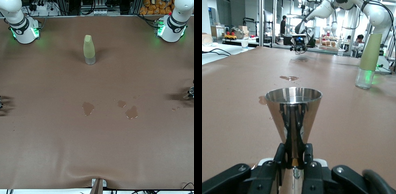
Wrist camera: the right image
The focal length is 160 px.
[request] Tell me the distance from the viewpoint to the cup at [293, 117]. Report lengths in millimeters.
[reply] Looks like 112 millimeters.
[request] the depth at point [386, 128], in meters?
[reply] That's 0.397 meters.
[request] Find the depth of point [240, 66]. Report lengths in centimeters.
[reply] Its depth is about 86.9 centimeters.
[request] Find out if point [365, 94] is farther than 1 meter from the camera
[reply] no
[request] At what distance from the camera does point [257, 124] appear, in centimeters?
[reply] Its depth is about 36.2 centimeters.
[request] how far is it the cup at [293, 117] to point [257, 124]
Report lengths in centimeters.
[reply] About 27.1 centimeters, straight-line.
